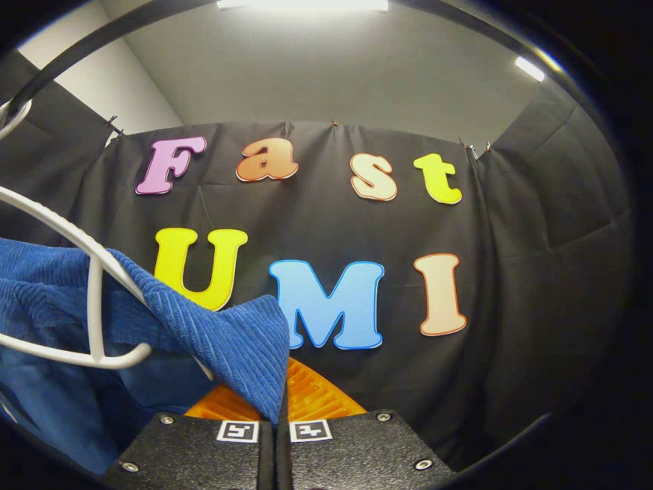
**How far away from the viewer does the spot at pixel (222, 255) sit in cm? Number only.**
65.0

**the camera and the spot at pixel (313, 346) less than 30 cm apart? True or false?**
False.

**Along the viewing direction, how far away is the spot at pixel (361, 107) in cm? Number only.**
185.0

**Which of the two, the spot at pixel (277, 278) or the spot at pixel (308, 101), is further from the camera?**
spot at pixel (308, 101)

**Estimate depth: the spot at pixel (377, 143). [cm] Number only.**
90.2

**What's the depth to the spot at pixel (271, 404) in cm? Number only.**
8.0

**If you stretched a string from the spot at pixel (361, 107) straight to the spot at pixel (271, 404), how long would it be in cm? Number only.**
234.8

